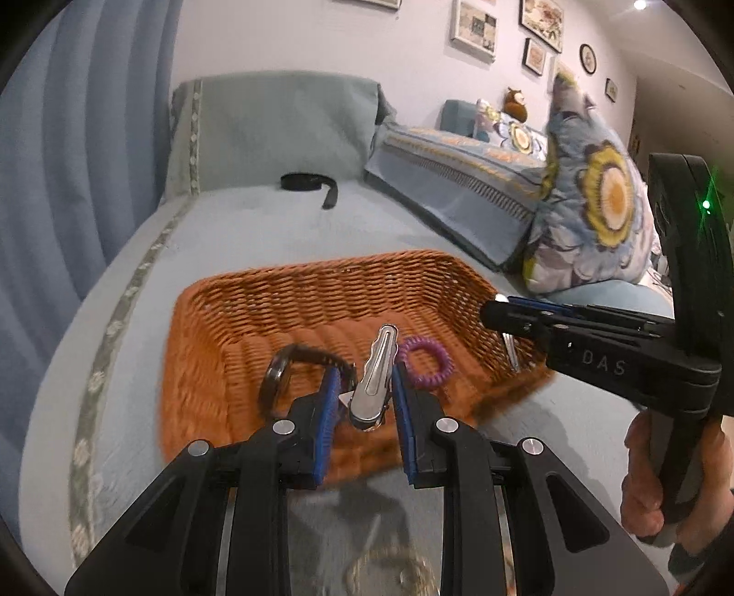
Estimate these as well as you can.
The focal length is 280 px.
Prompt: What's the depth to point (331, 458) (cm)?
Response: 12.5 cm

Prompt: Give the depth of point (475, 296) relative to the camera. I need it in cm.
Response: 27.4 cm

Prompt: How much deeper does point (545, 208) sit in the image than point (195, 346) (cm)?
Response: 18.0 cm

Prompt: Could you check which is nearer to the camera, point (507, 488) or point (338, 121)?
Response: point (507, 488)

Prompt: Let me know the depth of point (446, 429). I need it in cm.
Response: 7.5 cm

